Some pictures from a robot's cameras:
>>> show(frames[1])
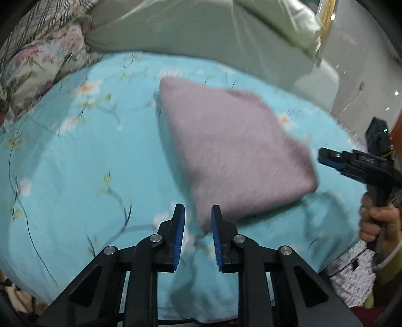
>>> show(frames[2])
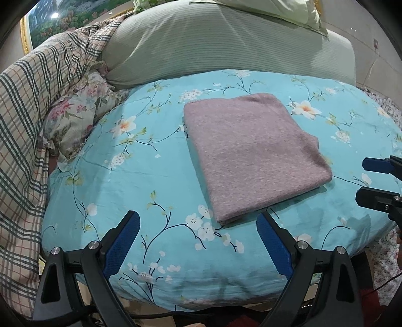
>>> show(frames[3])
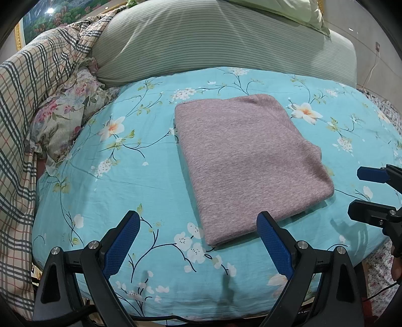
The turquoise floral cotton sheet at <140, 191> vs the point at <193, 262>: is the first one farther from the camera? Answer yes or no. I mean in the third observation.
yes
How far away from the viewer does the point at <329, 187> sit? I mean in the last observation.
approximately 19.1 cm
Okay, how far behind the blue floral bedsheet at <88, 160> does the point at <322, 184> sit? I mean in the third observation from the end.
approximately 8.9 cm
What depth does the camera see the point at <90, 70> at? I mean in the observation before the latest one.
approximately 44.1 cm
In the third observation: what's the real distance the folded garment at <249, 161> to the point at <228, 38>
approximately 50.9 cm
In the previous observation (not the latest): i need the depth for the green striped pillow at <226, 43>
approximately 45.6 cm
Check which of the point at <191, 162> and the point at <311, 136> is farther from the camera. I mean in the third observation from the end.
the point at <311, 136>
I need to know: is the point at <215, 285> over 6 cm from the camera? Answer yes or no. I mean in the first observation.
yes
